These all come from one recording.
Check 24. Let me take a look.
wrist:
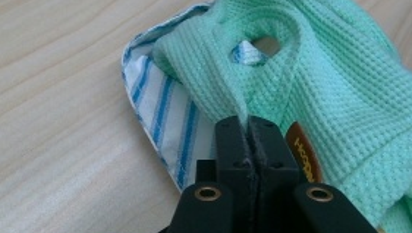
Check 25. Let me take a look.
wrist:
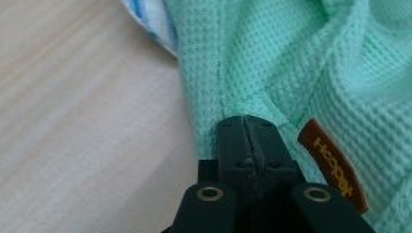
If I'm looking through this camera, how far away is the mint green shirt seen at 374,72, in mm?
approximately 107 millimeters
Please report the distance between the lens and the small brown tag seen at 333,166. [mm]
approximately 91 millimeters
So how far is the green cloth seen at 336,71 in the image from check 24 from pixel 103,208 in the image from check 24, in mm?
approximately 121 millimeters
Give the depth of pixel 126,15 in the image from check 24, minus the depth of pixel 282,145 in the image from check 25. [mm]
109 millimeters
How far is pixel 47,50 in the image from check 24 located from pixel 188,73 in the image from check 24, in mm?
approximately 84 millimeters
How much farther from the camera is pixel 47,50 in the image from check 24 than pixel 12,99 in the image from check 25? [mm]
56 millimeters
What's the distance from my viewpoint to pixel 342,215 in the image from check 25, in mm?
approximately 63 millimeters
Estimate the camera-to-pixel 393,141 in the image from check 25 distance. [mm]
approximately 84 millimeters
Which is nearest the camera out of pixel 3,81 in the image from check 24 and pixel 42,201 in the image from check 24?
pixel 42,201 in the image from check 24
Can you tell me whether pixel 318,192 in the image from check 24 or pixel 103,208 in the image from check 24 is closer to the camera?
pixel 318,192 in the image from check 24
